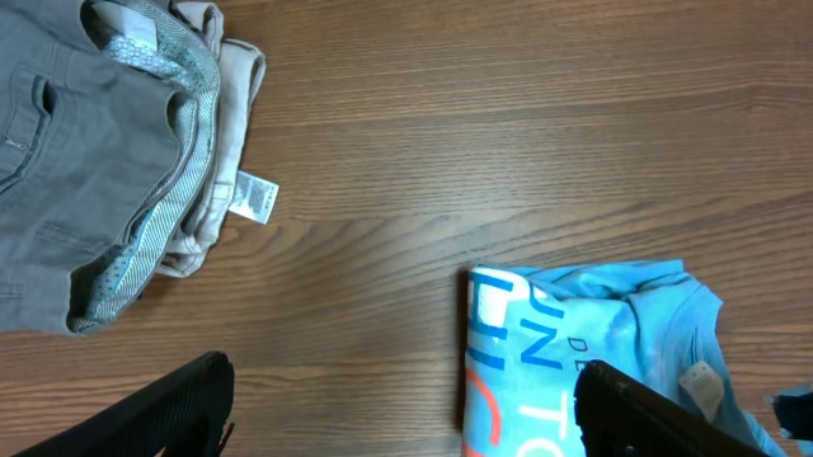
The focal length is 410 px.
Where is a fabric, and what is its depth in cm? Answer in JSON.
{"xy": [619, 312], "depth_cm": 31.1}
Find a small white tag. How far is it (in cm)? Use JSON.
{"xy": [255, 191], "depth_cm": 36.2}
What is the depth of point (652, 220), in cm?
37.1
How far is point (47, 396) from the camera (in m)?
0.349
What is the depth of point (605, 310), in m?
0.309
